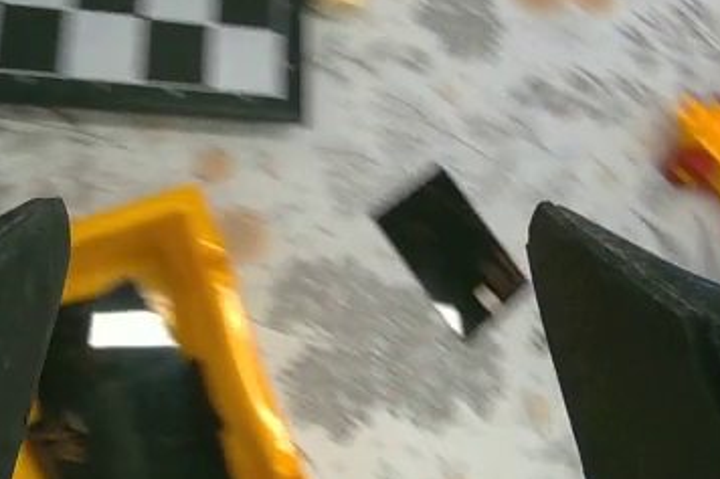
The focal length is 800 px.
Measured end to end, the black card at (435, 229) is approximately 7.7 cm.
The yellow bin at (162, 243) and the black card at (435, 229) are 15.2 cm apart.
